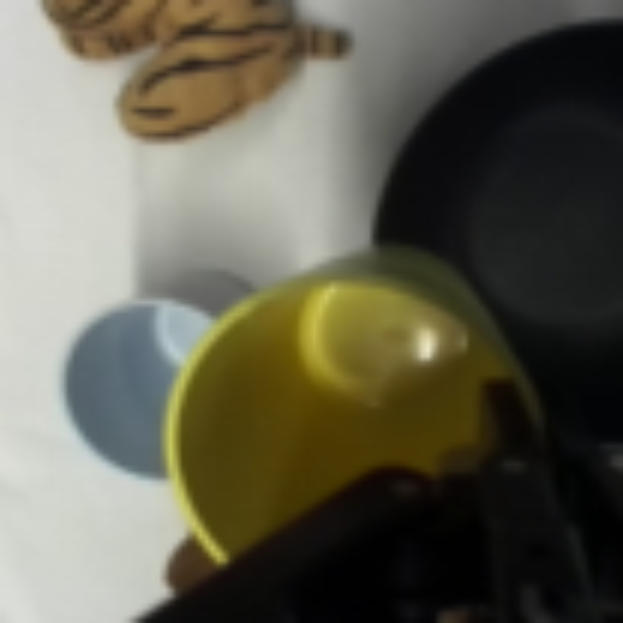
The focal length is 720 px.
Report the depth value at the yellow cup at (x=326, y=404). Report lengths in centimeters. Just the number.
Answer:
21.2
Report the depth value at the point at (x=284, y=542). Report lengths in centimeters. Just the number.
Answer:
10.1
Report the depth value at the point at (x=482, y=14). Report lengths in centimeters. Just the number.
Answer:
30.7
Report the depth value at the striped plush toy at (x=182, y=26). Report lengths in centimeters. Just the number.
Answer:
26.7
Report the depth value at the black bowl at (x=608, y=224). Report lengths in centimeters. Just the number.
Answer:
32.1
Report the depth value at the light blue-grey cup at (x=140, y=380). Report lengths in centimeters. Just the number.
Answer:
34.1
